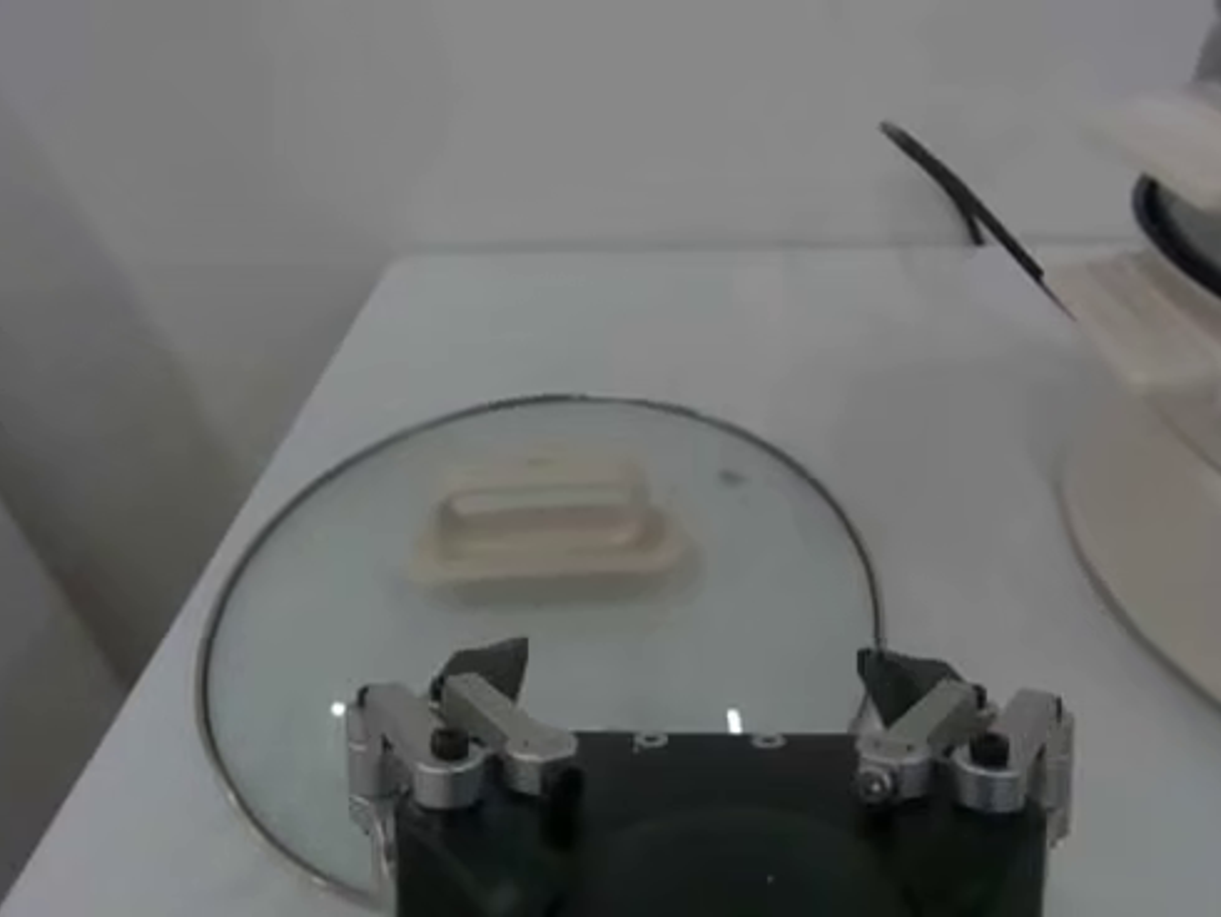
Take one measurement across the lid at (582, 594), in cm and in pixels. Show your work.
Actual size ≈ 28.4 cm
Edges: (202, 727), (835, 506)
Apparent size = √((835 - 202)² + (727 - 506)²) = 670 px
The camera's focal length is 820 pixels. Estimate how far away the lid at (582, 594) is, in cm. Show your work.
Distance from the camera = focal length × actual size / apparent size = 820 × 28.4 / 670 = 34.8 cm
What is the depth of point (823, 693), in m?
0.316
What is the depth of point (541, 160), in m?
0.582
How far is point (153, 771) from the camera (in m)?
0.300
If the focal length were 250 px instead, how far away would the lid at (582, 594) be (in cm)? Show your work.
Distance from the camera = focal length × actual size / apparent size = 250 × 28.4 / 670 = 10.6 cm
